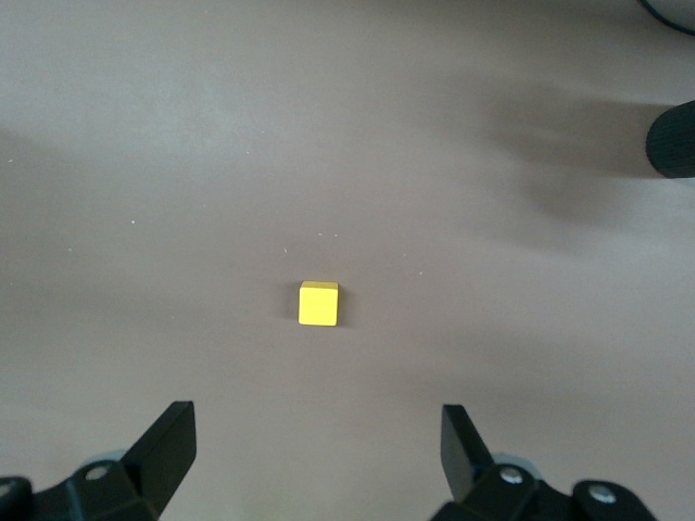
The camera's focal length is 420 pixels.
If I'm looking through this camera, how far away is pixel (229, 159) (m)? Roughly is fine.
0.58 meters

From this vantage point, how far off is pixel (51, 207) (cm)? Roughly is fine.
59 centimeters

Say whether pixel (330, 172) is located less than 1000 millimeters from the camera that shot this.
yes

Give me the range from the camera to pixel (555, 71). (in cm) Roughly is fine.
55 centimeters

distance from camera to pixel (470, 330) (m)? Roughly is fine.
0.60 meters

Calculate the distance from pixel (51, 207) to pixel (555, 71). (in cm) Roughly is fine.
72 centimeters

